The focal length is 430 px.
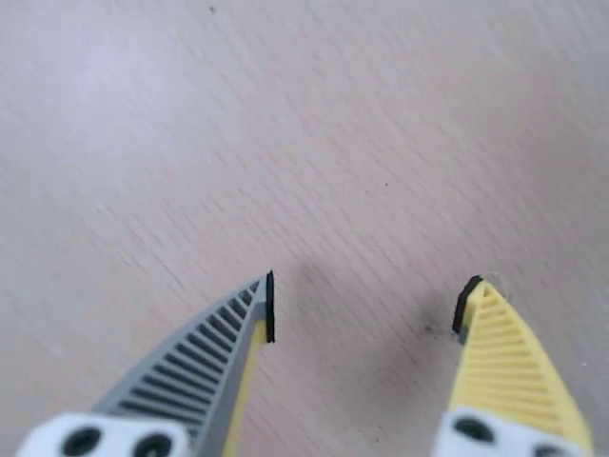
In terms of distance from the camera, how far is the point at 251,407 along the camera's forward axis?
0.150m

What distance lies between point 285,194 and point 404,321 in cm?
5.6

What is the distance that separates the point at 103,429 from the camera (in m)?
0.069

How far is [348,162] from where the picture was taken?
0.413ft

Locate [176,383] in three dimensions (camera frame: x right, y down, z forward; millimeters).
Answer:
(-23, 31, 84)

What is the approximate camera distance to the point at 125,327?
0.143m

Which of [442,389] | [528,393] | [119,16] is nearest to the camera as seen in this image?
[528,393]

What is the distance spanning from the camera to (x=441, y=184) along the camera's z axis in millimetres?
127

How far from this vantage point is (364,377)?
0.145 m

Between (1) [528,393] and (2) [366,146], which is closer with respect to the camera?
(1) [528,393]

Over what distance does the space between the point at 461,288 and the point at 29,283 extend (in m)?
0.137

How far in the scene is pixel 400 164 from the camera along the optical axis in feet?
0.412

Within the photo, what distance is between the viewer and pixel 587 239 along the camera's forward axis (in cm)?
13.0

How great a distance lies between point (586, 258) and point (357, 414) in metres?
0.088

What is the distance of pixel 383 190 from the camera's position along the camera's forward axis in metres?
0.128

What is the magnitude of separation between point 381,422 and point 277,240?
74 mm

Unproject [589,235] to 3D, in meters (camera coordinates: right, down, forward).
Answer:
(0.088, 0.004, 0.130)

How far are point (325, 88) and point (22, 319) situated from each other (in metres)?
0.122

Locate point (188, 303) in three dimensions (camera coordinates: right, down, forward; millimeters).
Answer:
(-34, 26, 139)

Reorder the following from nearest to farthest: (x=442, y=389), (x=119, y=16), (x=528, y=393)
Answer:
1. (x=528, y=393)
2. (x=119, y=16)
3. (x=442, y=389)

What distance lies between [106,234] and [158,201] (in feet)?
0.066

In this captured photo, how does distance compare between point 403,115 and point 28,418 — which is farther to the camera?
point 28,418

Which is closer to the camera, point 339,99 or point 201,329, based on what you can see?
point 201,329
